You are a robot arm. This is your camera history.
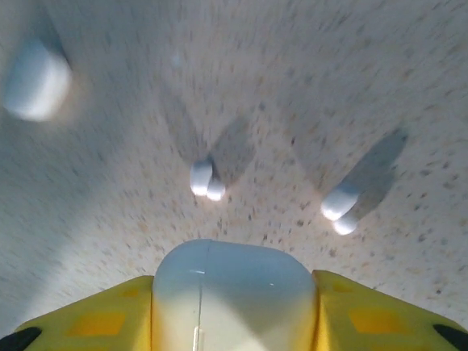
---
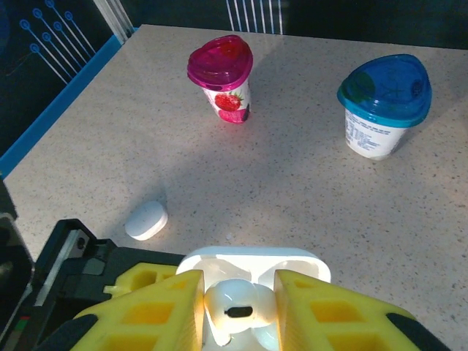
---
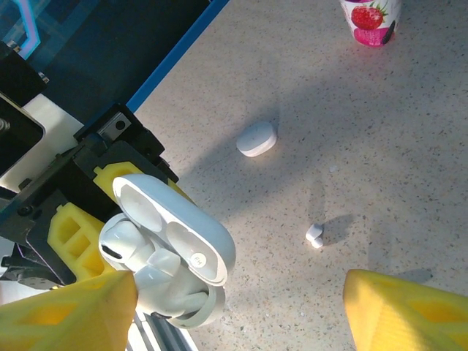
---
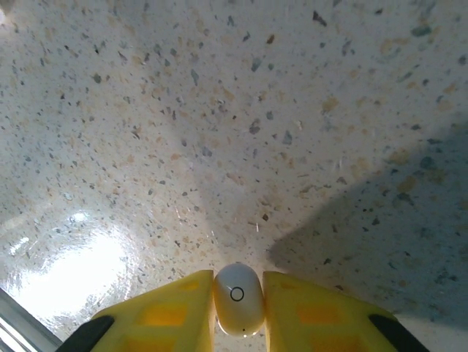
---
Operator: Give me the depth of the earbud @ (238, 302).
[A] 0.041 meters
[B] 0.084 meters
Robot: B
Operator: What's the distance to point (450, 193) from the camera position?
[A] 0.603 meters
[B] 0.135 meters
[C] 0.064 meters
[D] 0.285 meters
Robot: C
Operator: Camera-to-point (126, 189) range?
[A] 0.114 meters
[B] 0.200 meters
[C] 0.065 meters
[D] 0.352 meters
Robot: A
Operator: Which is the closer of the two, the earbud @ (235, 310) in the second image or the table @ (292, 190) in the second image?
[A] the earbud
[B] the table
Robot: A
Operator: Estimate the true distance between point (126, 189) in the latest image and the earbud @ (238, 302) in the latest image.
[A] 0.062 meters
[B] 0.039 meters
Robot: A
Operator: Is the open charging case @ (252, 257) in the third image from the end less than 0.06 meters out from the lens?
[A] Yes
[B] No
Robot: B
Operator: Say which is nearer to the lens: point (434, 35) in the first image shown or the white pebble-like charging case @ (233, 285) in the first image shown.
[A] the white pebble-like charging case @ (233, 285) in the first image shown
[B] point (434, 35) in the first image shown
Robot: A
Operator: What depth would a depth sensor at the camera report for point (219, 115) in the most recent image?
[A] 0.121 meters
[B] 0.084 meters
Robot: B
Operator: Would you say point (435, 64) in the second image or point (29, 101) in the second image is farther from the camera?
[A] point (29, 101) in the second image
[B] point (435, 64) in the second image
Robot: A
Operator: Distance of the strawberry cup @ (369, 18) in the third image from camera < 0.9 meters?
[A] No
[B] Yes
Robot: B
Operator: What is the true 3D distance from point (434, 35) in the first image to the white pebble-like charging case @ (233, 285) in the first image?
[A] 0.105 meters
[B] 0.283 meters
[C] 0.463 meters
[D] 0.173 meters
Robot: D
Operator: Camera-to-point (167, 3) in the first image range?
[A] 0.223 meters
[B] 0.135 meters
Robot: A
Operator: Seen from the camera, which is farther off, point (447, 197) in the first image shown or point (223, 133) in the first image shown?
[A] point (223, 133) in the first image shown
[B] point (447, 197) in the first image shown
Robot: A
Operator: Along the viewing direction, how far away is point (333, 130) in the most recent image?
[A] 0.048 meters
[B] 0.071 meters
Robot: B
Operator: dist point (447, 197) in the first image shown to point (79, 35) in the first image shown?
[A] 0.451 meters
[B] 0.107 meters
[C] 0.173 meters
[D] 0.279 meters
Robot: D
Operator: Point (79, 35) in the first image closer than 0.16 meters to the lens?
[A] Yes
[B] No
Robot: B
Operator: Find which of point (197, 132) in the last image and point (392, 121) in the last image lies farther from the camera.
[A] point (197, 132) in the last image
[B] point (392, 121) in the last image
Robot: A
